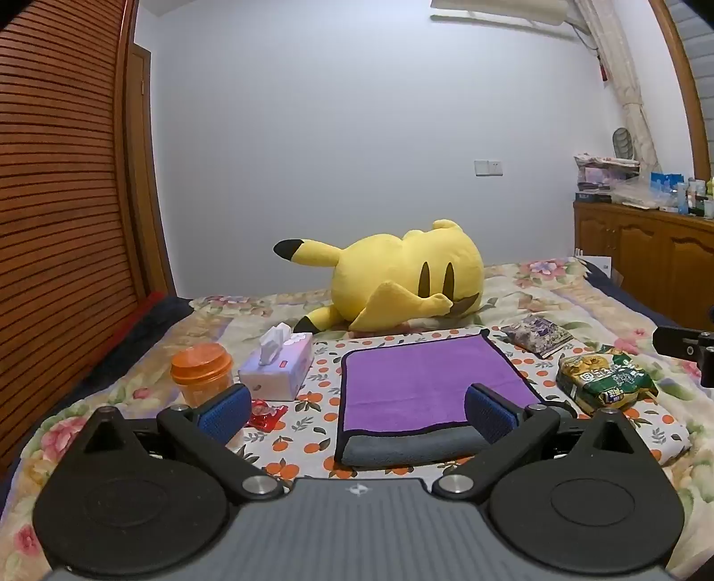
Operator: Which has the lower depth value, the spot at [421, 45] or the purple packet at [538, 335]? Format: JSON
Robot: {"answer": "purple packet at [538, 335]"}
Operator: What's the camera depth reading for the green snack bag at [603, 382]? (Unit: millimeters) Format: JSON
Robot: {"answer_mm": 367}
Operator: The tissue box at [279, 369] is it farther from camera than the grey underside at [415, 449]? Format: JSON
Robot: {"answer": true}
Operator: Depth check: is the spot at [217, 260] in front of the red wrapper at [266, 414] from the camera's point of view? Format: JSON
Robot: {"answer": false}
